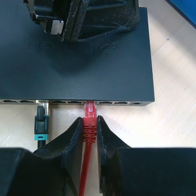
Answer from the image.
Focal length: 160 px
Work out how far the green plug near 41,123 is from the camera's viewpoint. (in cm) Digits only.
13.7

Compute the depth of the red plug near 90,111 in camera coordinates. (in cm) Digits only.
14.3

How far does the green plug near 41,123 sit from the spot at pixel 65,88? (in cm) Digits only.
3.6

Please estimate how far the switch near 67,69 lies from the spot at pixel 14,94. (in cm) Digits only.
4.8

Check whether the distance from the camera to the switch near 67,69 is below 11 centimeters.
Nope

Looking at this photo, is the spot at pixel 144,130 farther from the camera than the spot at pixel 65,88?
Yep

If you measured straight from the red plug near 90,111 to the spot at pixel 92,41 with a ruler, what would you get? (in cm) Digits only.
6.5

